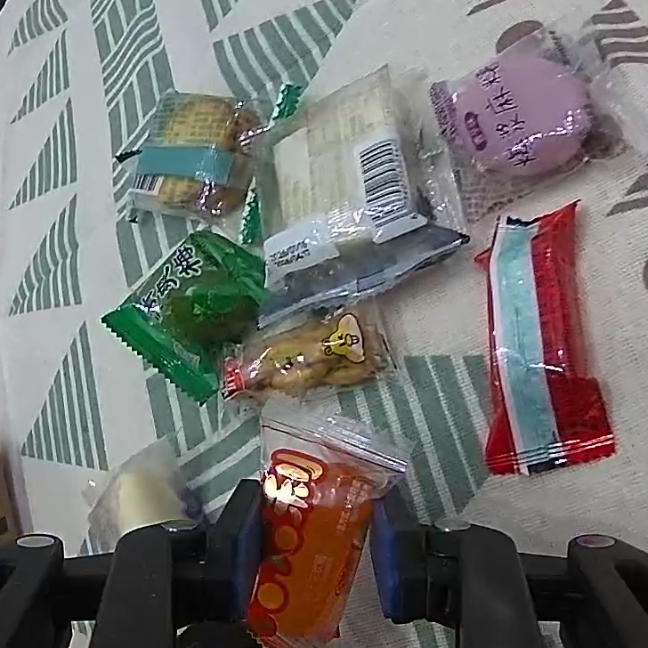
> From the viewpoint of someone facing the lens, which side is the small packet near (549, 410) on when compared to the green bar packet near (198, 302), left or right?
Left
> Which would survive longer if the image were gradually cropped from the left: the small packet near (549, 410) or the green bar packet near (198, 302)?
The small packet
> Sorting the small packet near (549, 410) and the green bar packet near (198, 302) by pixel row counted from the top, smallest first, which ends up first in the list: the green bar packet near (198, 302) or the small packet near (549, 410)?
The green bar packet
